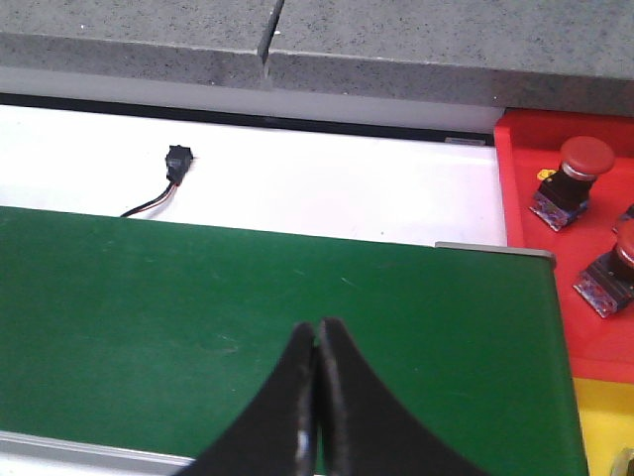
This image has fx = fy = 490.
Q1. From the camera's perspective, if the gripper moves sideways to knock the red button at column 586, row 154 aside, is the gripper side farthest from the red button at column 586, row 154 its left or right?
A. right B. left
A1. B

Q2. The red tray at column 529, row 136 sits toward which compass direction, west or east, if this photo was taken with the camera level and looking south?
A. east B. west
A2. B

